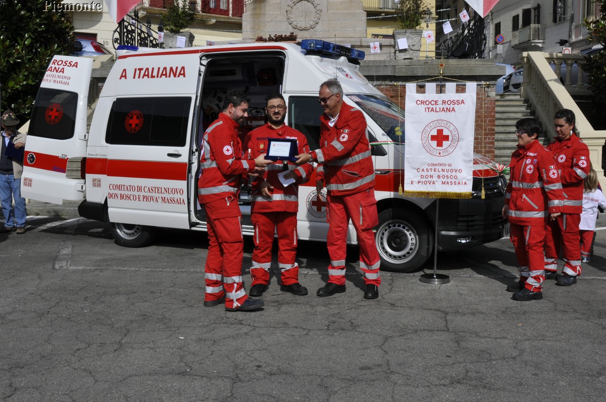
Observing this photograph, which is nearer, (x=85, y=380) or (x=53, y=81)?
(x=85, y=380)

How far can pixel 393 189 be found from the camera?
7176 millimetres

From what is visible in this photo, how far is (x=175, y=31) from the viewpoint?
2659 cm

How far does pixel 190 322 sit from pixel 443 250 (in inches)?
115

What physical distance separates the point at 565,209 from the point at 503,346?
2.48m

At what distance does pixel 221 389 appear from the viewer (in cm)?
419

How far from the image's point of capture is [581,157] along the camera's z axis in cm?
681

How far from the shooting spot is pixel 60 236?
10.0 meters

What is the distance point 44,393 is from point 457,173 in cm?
436

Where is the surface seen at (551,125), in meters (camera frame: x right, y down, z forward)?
(5.24, -1.59, 14.20)

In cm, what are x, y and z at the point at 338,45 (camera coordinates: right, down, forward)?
(42, -185, 801)

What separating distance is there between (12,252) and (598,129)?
540 inches

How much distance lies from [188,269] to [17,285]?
1.80m

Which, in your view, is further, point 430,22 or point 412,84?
point 430,22

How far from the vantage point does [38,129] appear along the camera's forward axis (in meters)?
9.74

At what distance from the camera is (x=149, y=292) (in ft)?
21.6

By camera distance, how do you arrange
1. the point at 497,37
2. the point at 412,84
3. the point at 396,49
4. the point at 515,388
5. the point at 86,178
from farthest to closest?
the point at 497,37
the point at 396,49
the point at 86,178
the point at 412,84
the point at 515,388

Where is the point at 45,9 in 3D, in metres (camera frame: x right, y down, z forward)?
(-6.32, -4.71, 16.46)

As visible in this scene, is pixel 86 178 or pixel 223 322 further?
pixel 86 178

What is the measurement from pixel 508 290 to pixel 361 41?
1251 cm

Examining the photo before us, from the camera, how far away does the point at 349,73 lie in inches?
325

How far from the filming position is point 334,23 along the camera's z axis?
1809cm

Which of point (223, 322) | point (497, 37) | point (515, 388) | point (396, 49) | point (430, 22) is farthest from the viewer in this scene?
point (497, 37)
